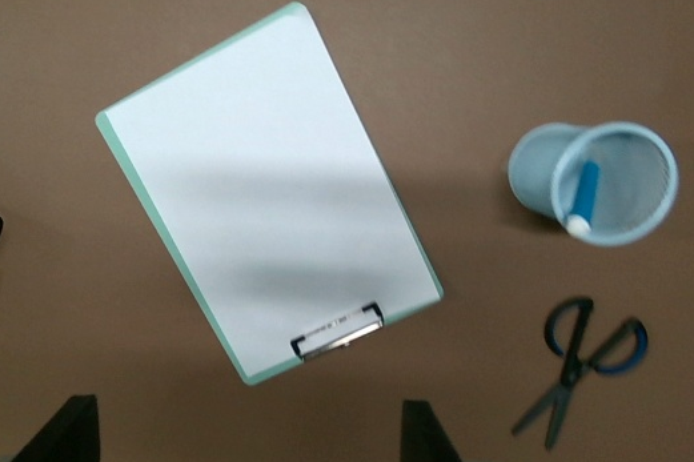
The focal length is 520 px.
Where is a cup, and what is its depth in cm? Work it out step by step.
Position in the image: (624, 141)
Edge pixels: (592, 127), (595, 244)
Apparent span = sqrt((595 - 592)^2 + (244 - 127)^2) = 117 px
Physical span ≈ 8.9 cm
Distance = focal length * physical span / apparent span = 520 * 8.9 / 117 = 39.6 cm
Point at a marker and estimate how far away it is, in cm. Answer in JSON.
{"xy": [582, 197], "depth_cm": 38.8}
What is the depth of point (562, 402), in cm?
51.2
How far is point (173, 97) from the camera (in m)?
0.48
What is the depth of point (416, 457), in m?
0.13
